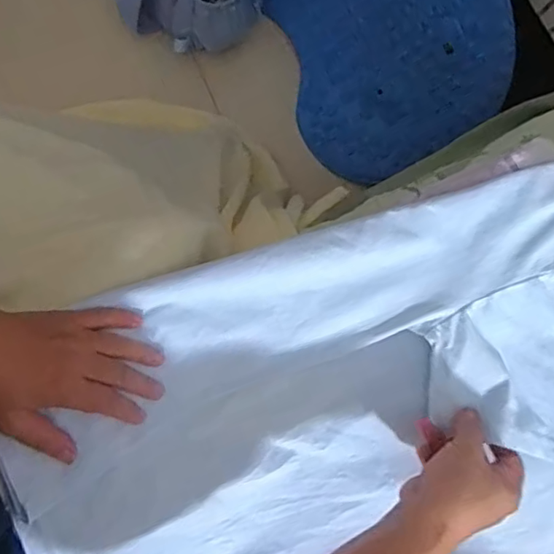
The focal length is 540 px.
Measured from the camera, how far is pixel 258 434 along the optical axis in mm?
522

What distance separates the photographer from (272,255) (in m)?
0.48

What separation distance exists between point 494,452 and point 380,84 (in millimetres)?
658

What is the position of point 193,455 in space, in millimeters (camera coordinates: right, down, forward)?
(-74, 152, 486)

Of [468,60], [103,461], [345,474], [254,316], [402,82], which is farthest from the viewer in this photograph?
[402,82]

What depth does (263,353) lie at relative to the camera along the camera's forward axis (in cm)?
49.5

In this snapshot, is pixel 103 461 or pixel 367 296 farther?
pixel 367 296

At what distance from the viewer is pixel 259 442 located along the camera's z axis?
52.4 centimetres

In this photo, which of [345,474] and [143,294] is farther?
[345,474]

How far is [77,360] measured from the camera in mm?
413

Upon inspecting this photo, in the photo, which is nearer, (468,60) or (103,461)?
(103,461)

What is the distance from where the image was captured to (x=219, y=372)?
48.6 centimetres

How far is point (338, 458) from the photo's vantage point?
1.797 ft

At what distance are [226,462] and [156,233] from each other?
0.21 metres

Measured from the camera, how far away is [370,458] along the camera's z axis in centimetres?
54.7

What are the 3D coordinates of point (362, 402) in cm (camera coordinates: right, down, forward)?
(7.7, 11.4, 53.2)

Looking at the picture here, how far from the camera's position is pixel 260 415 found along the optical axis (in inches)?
20.39

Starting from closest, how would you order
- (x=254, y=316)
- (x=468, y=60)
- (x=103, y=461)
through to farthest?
(x=103, y=461) < (x=254, y=316) < (x=468, y=60)

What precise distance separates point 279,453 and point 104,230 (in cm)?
26.5

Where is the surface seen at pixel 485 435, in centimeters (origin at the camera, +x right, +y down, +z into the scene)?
(17.3, 13.1, 49.5)

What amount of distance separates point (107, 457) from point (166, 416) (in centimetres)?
5.7

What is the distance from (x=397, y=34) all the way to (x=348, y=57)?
11.5 cm

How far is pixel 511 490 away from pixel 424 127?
2.027ft
